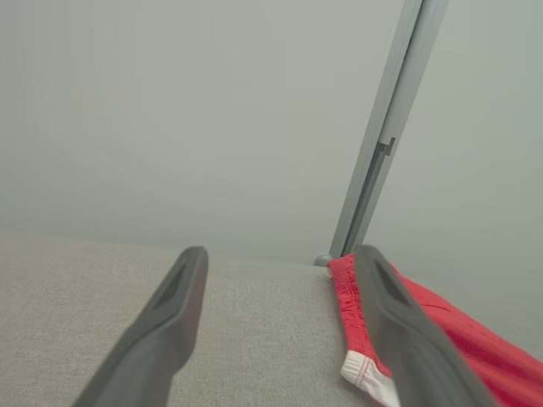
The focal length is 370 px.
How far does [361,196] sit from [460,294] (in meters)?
0.319

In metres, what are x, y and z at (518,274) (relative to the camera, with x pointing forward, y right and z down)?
(0.832, 0.586, 0.168)

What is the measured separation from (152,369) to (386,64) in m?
0.665

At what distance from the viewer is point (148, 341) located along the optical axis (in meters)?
0.071

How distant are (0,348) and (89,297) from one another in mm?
78

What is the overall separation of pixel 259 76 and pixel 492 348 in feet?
1.677

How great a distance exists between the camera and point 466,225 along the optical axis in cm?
77.6

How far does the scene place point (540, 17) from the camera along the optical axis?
62.3cm

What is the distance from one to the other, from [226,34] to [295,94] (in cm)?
14.2

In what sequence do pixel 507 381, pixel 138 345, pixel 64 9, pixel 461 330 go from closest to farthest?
pixel 138 345 < pixel 507 381 < pixel 461 330 < pixel 64 9

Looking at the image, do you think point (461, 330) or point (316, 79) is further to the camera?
point (316, 79)

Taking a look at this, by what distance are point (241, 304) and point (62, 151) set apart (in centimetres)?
46.4

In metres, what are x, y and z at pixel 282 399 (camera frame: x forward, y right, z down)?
(0.249, 0.008, 0.138)

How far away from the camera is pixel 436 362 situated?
2.58 inches

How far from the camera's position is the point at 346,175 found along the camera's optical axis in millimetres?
704

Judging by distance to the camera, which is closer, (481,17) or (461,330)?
(461,330)

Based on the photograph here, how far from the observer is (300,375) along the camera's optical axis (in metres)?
0.273

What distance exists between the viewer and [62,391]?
22.7 cm

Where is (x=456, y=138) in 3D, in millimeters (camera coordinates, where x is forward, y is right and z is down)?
(699, 354, -125)

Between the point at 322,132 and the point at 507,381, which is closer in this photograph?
the point at 507,381

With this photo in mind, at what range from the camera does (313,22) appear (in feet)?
1.963

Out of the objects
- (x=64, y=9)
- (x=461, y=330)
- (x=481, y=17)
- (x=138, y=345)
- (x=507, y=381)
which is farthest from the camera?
(x=481, y=17)

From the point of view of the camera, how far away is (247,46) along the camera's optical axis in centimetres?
60.1
